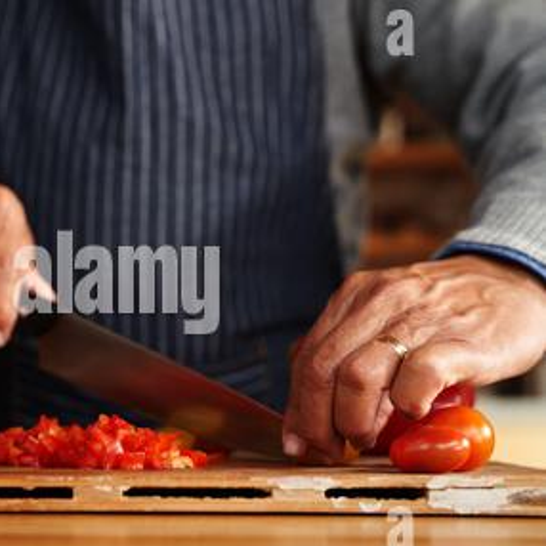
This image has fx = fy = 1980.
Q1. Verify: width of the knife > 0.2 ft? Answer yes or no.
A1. no

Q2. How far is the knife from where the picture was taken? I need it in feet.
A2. 4.3

